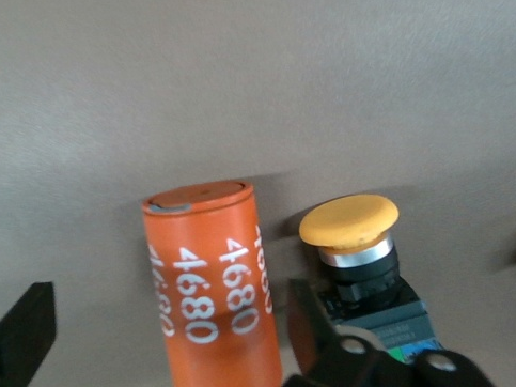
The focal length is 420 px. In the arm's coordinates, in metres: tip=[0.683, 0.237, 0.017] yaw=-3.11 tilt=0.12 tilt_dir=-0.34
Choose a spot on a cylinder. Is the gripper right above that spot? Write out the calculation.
Cylinder: at (212, 291)
Going straight down, the gripper lands at: (172, 291)
Gap right in the image ≈ 0.017 m
Gap up in the image ≈ 0.006 m
Image right, in the arm's axes = (cos(yaw), sin(yaw)) = (cos(-3.11), sin(-3.11)) = (-1.000, -0.032)
Image up, in the arm's axes = (-sin(yaw), cos(yaw)) = (0.032, -1.000)
Move = gap right × image right + gap up × image up = 0.017 × (-1.000, -0.032) + 0.006 × (0.032, -1.000) = (-0.017, -0.007) m
New position = tip + move = (0.683, 0.237) + (-0.017, -0.007) = (0.666, 0.230) m
Length of the move = √((-0.017)² + (-0.007)²) = 0.018 m
Lined up (within 0.02 m)? 0.018 < 0.02, so yes
